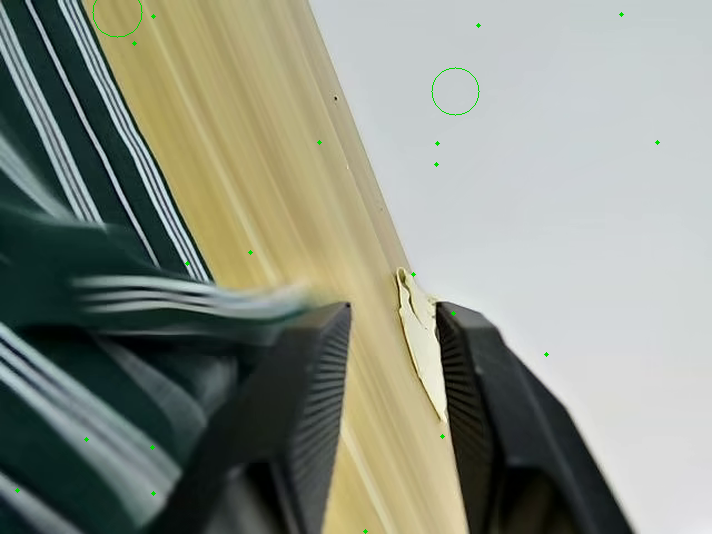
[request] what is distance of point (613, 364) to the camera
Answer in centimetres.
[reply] About 52.8 cm
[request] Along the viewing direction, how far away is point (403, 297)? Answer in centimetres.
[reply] About 47.7 cm
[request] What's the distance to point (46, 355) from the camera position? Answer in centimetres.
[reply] About 10.9 cm
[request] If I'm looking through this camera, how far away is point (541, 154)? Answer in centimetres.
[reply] About 47.0 cm
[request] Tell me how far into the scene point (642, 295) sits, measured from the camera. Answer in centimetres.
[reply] About 49.7 cm
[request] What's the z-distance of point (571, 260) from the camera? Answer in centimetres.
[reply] About 50.0 cm
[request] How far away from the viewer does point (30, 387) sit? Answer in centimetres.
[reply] About 10.5 cm
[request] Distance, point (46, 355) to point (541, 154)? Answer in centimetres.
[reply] About 54.6 cm
